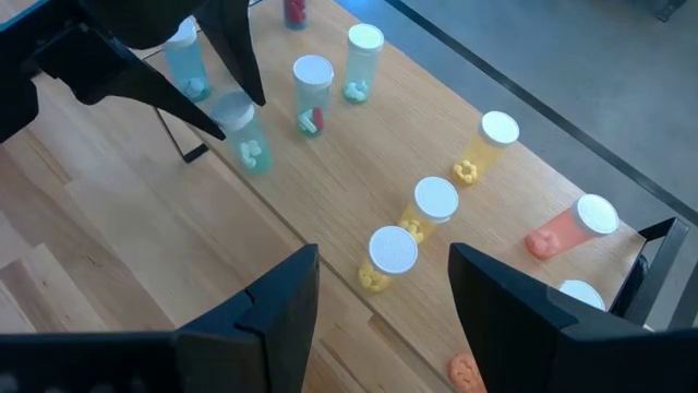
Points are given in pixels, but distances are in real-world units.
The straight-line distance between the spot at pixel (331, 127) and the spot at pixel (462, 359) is 19.7 cm.
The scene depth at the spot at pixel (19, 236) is 35.8 cm.
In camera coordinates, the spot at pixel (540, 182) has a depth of 29.6 cm.
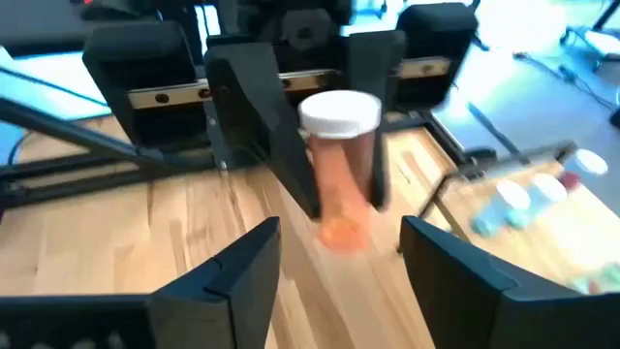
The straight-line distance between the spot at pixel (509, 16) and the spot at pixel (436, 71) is 391.6 cm.
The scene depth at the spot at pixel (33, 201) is 44.4 cm.
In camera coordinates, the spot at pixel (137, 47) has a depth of 12.4 cm.
